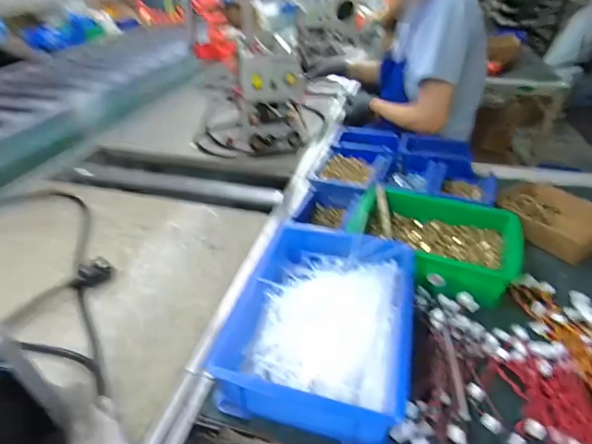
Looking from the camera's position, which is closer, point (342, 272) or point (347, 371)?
point (347, 371)

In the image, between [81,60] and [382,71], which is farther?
[81,60]

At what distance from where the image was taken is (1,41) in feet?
6.711

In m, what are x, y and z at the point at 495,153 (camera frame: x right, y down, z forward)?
(0.946, -0.317, 1.999)

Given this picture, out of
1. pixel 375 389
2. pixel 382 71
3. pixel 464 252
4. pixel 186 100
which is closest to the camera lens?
pixel 375 389

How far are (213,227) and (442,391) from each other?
1.596 ft

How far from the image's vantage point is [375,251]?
59.5cm

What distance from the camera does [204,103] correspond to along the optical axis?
4.556 feet

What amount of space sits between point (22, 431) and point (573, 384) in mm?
572

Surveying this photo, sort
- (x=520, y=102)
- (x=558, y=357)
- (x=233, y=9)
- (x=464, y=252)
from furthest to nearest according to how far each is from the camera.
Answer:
(x=233, y=9) > (x=520, y=102) > (x=464, y=252) > (x=558, y=357)

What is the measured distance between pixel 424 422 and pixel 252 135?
833 millimetres

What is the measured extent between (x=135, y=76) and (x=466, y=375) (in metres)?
2.051

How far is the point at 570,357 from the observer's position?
0.514 meters

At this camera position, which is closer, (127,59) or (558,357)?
(558,357)

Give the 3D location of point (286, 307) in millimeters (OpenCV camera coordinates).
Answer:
(-14, 117, 520)

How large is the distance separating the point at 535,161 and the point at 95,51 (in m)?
2.339

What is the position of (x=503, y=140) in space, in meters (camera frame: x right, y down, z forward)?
(0.939, -0.362, 1.914)

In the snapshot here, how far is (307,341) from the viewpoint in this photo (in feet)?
1.592

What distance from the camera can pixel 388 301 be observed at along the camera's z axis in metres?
0.534

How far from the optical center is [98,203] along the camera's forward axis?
0.848 meters

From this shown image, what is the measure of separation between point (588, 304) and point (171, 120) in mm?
1142

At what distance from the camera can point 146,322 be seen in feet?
1.856

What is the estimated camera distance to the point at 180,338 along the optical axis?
536 mm
